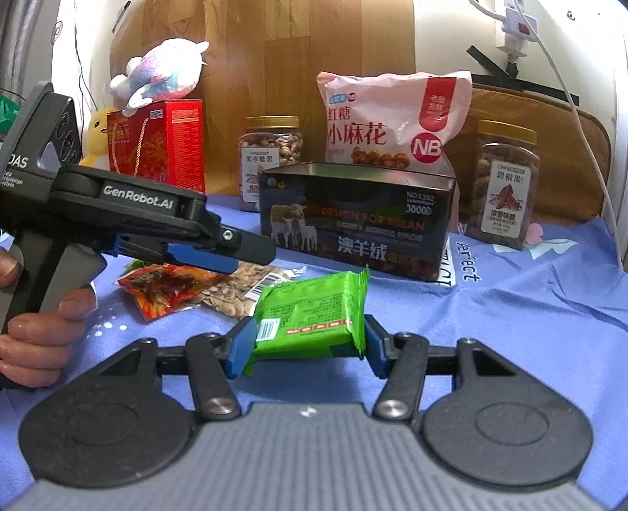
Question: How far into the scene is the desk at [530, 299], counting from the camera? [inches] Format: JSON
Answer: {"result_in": 7.7}

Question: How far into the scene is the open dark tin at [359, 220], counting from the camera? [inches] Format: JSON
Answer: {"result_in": 10.6}

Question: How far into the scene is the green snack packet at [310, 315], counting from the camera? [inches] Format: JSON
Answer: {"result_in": 5.3}

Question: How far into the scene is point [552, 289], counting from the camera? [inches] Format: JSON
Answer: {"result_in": 8.5}

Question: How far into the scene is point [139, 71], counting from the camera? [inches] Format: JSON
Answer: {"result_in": 14.9}

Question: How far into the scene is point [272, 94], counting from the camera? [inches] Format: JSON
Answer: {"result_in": 18.7}

